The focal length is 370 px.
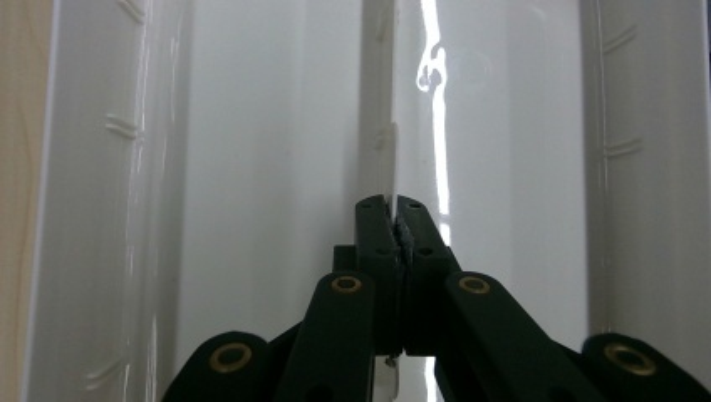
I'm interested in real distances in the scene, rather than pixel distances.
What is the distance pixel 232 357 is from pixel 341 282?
0.088 ft

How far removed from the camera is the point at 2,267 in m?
0.236

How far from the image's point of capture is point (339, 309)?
0.226 ft

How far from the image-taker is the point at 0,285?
0.235 m

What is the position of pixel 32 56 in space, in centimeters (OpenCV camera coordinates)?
(-22.0, -9.9, 24.7)

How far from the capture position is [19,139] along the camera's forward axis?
24.2cm

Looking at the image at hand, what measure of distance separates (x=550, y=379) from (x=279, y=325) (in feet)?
0.515

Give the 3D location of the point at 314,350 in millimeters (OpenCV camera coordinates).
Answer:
(-7, 24, 58)

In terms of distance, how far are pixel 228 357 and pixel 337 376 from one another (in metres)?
0.019

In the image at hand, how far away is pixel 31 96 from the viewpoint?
24.5 centimetres

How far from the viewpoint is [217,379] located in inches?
2.13

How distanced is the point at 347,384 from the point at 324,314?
1.7 centimetres

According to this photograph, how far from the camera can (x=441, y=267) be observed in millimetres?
83

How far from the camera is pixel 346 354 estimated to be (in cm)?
5.7
